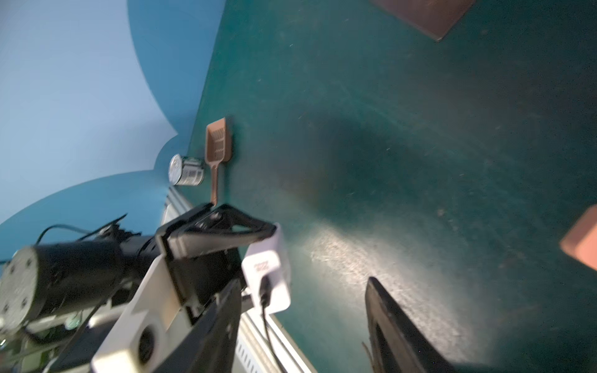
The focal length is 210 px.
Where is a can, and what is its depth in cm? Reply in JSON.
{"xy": [185, 171], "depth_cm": 55.0}
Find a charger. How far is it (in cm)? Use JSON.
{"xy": [266, 257], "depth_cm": 16.3}
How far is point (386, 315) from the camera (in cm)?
7.8
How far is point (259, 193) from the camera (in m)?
0.441
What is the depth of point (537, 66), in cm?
20.4
